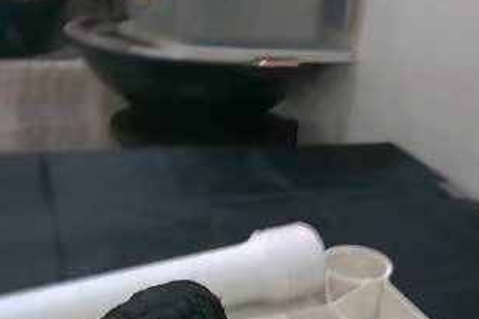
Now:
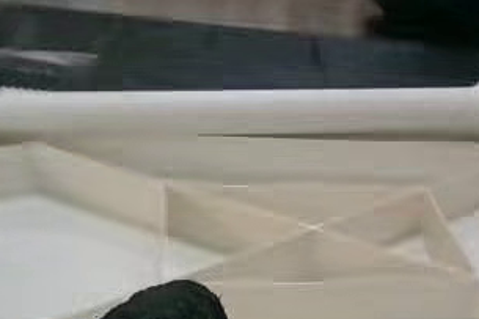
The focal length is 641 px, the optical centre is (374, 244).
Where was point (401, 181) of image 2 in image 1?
out of view
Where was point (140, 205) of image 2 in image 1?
out of view
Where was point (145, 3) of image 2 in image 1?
out of view
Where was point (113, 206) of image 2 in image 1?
out of view
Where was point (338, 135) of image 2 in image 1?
out of view
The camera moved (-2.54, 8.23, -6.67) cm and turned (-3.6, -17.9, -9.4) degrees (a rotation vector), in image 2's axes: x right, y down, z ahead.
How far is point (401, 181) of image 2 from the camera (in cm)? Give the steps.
Match in image 1: out of view, so can't triangulate
Depth by eye: about 45.2 cm
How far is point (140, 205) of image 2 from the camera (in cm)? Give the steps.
Match in image 1: out of view, so can't triangulate
Depth by eye: about 36.8 cm
